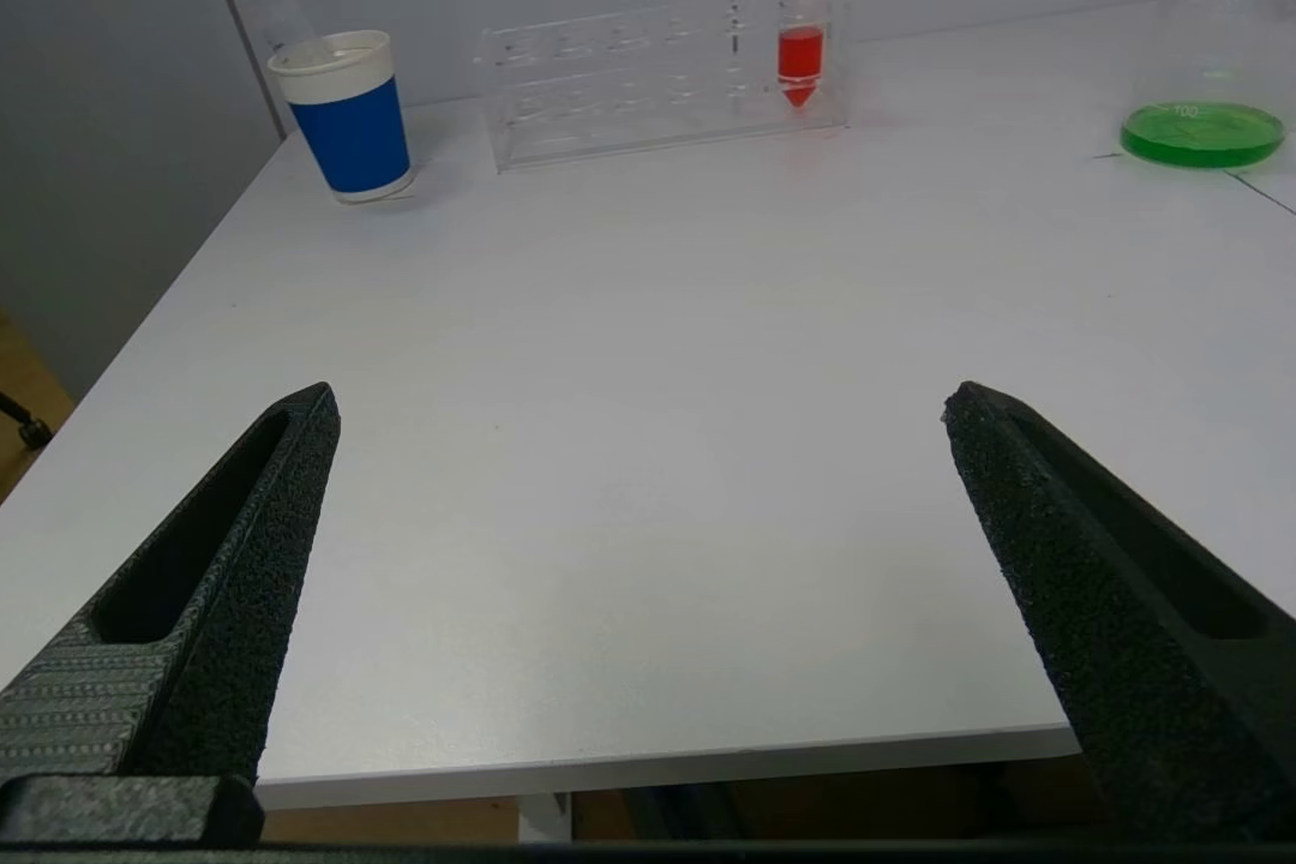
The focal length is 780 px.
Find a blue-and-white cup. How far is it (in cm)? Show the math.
Pixel: (343, 97)
Opposite edges: (304, 136), (397, 100)
Size in pixels = √((397 - 304)² + (136 - 100)²) = 100 px
Physical size ≈ 6.5 cm
Distance = focal length · physical size / size in pixels = 780 · 6.5 / 100 = 50.7 cm
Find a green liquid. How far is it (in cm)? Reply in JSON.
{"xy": [1181, 133], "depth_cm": 41.1}
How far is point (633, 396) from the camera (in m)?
0.333
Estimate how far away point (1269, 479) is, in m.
0.253
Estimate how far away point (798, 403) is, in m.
0.315
